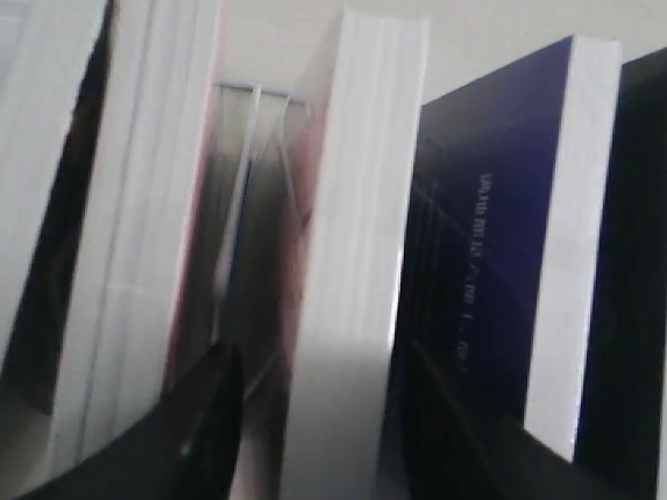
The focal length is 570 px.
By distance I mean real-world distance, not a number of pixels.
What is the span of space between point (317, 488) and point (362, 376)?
20 millimetres

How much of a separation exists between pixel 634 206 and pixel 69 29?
4.58 inches

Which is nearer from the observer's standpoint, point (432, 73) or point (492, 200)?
point (492, 200)

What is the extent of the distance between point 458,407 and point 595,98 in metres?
0.065

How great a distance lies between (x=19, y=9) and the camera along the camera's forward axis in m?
0.289

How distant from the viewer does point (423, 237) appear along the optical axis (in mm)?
166

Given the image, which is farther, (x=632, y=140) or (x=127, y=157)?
(x=632, y=140)

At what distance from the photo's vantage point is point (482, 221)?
13.4cm

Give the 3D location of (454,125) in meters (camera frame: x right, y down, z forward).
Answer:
(0.033, -0.034, 0.155)

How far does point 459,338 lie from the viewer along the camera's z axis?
137 millimetres

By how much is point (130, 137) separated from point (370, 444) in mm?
67

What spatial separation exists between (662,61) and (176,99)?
10.0 cm

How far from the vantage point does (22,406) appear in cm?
10.5

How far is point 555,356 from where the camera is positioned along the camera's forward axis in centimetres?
11.0

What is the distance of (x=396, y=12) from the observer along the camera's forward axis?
327 millimetres

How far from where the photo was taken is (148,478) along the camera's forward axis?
7.0 cm

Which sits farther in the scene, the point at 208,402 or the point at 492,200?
the point at 492,200

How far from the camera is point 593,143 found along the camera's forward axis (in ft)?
0.364

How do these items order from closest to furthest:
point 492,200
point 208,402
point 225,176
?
point 208,402 → point 492,200 → point 225,176

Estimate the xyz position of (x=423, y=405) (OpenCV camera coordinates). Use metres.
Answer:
(0.016, 0.027, 0.102)

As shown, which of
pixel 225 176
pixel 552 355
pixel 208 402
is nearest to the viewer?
pixel 208 402

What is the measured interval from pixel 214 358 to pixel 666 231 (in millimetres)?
92

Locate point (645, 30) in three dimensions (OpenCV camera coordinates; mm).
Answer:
(192, -135, 353)
